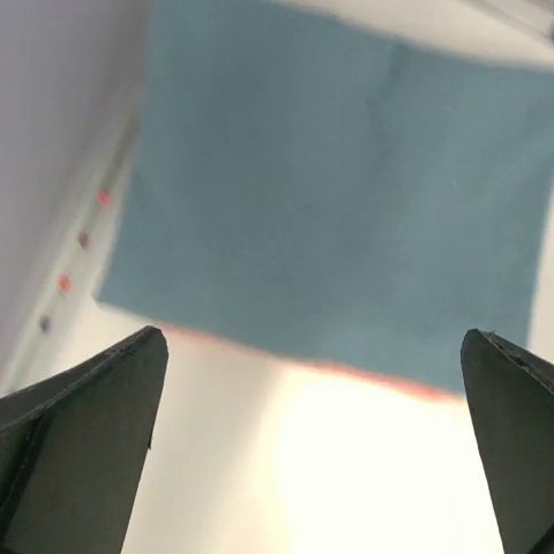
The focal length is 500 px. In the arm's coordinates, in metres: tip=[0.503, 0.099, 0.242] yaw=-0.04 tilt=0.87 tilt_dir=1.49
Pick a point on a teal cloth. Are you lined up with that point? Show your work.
Teal cloth: at (350, 152)
Where the gripper would land if it went straight down: (310, 303)
Error right in the image ≈ 0.028 m
Error up in the image ≈ 0.108 m
Image right, in the arm's axes = (cos(yaw), sin(yaw)) = (cos(-0.04), sin(-0.04)) = (0.999, -0.040)
Image up, in the arm's axes = (-sin(yaw), cos(yaw)) = (0.040, 0.999)
Move = error right × image right + error up × image up = 0.028 × (0.999, -0.040) + 0.108 × (0.040, 0.999) = (0.032, 0.107) m
Goal = tip + move = (0.503, 0.099) + (0.032, 0.107) = (0.535, 0.206) m
Distance to move = √(0.032² + 0.107²) = 0.112 m
Lined up (within 0.02 m)? 0.112 ≥ 0.02, so no
